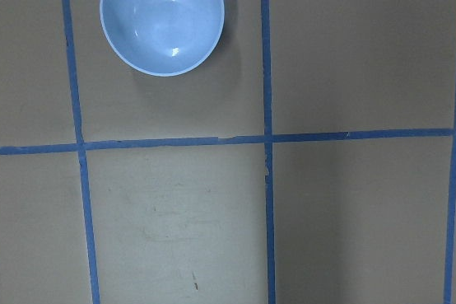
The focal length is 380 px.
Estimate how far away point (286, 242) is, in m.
0.514
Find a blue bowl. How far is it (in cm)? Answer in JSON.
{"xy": [164, 37], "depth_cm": 46.2}
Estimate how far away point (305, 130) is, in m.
0.489
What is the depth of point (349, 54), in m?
0.474
